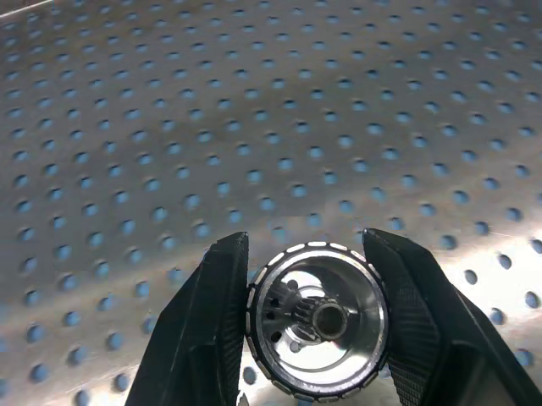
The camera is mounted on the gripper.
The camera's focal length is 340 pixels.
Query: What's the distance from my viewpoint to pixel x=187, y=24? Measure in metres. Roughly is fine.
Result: 0.23 metres
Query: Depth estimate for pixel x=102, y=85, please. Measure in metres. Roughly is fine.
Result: 0.22 metres
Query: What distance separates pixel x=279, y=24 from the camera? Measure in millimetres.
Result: 227 millimetres
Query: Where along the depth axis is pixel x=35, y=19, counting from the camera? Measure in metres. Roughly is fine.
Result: 0.25 metres
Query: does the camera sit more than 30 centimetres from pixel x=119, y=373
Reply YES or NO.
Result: NO
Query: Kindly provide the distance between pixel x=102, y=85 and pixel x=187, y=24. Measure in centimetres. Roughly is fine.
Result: 7 centimetres
